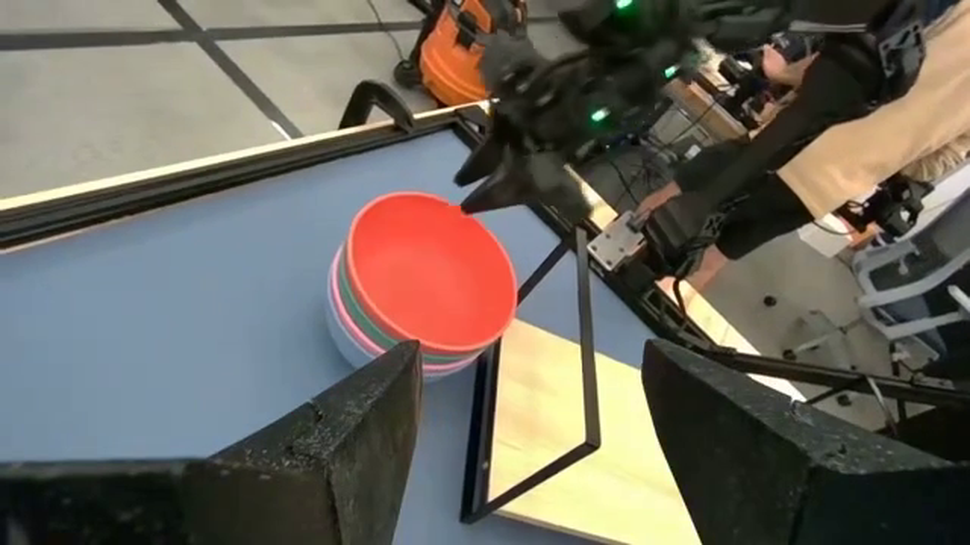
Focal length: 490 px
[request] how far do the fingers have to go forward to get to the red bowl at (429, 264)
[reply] 32.3 cm.
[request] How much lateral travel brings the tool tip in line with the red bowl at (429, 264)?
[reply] Left by 6.5 cm.
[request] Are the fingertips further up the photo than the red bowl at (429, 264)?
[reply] No.
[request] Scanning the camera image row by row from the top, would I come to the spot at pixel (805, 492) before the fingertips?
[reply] No.
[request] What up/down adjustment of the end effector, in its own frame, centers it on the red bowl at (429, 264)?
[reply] Down by 8.4 cm.
